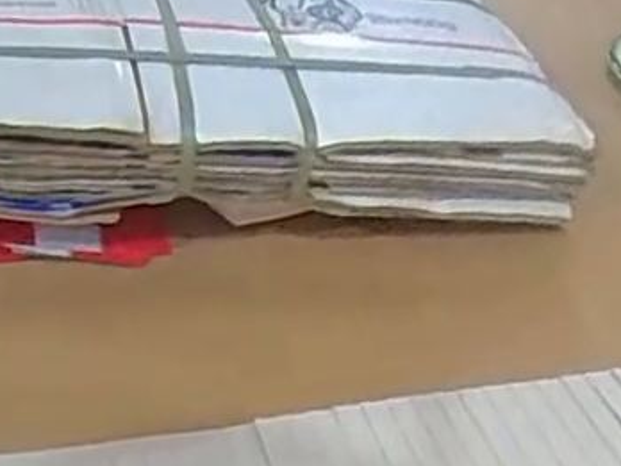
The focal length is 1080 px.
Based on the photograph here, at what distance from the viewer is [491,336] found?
68.8cm

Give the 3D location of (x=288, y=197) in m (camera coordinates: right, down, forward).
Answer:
(-0.014, -0.022, 0.663)

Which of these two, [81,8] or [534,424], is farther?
[81,8]

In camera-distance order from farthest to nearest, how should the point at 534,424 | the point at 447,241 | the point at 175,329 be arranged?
the point at 447,241 → the point at 175,329 → the point at 534,424

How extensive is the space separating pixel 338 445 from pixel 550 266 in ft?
0.754

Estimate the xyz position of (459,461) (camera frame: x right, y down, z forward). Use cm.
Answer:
(7.4, 11.4, 55.7)

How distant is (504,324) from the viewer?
27.32 inches

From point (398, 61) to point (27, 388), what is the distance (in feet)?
1.027

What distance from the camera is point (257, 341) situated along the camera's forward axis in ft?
2.186

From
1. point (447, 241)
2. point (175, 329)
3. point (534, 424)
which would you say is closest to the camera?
point (534, 424)

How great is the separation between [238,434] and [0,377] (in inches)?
5.97

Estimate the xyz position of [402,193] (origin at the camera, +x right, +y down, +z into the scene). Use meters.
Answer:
(0.057, -0.025, 0.678)

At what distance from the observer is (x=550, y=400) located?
0.601 metres

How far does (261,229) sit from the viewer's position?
701mm

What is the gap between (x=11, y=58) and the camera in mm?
600

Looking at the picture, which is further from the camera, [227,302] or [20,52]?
[227,302]

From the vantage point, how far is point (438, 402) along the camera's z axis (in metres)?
0.588

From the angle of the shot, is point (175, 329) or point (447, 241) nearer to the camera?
point (175, 329)

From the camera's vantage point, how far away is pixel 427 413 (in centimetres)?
58.1

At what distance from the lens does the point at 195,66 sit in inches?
25.35

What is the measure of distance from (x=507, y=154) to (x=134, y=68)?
23.9 centimetres

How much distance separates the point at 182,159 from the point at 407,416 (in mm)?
190

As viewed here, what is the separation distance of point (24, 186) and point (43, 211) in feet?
0.075
